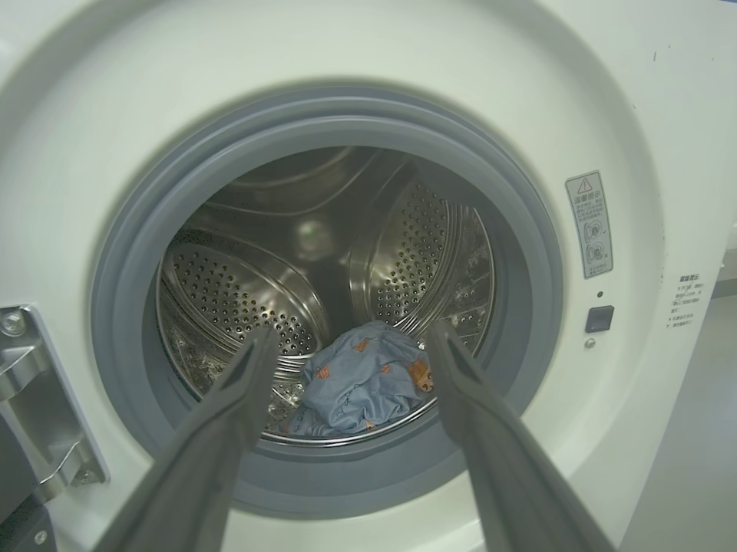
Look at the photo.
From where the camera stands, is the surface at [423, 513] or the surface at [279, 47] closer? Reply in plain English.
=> Of the surface at [423, 513] and the surface at [279, 47], the camera is closer to the surface at [279, 47].
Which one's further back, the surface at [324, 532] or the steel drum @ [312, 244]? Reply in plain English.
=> Comparing how far the surface at [324, 532] and the steel drum @ [312, 244] are from the camera, the farther is the steel drum @ [312, 244].
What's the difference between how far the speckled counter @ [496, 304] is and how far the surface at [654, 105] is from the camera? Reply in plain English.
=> This photo doesn't show any speckled counter.
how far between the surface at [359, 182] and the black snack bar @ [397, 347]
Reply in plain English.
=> I don't see any black snack bar in this image.
